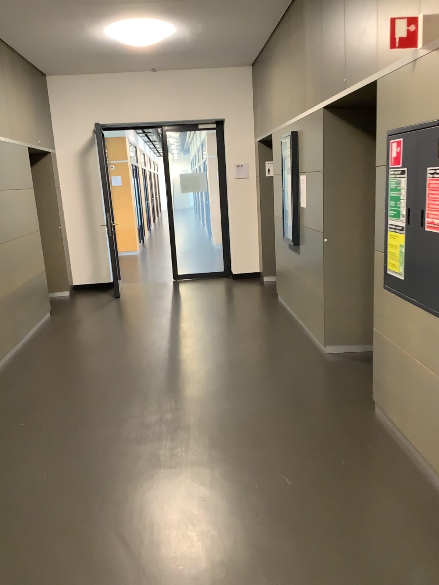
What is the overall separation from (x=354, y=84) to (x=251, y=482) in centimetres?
240

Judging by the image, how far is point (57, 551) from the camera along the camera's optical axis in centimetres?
216

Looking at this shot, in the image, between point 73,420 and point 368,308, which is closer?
point 73,420

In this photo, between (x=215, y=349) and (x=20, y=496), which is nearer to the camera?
(x=20, y=496)

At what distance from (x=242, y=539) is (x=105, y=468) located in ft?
3.15

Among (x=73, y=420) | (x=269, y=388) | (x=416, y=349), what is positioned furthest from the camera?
(x=269, y=388)

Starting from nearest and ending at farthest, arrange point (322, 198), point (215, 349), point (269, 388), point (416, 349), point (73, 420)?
1. point (416, 349)
2. point (73, 420)
3. point (269, 388)
4. point (322, 198)
5. point (215, 349)

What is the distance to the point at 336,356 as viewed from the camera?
4262mm

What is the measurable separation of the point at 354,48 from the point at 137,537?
9.88 ft

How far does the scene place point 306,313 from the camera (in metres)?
4.79

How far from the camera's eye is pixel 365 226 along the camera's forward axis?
412cm

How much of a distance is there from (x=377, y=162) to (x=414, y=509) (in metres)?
1.79

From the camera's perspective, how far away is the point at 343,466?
2.65 meters

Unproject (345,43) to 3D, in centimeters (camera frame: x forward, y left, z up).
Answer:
(320, -83, 160)

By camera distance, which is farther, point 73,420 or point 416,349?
point 73,420

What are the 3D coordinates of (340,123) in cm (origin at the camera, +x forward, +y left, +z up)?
(392, -98, 131)

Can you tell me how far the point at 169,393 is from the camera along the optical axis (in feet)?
12.1

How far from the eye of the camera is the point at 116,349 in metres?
4.72

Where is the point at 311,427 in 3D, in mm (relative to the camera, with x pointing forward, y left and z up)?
(3074, -583, -892)

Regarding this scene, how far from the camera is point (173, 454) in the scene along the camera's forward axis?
2.86 m

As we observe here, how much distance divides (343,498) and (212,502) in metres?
0.64

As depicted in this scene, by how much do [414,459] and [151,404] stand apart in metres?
1.78

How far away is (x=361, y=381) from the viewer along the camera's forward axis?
372 centimetres
